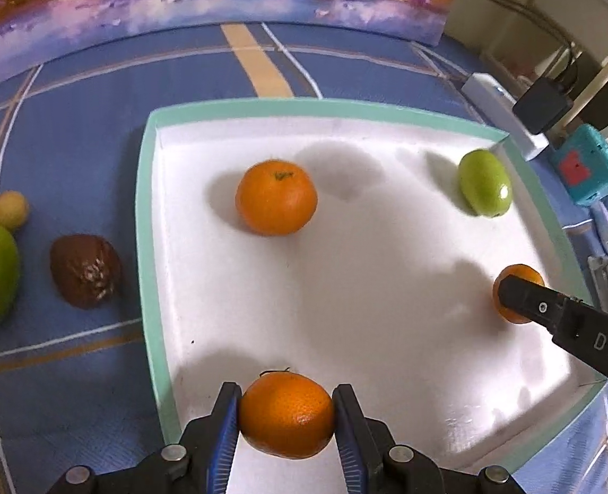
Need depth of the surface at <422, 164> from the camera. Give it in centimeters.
22.5 cm
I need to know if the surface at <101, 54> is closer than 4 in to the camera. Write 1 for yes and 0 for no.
0
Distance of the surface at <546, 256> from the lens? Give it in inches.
8.7 in
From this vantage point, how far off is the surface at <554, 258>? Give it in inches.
8.4 in
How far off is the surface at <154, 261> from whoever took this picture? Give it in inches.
5.1 in
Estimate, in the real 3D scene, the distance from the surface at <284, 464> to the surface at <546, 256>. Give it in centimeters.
25.4 cm
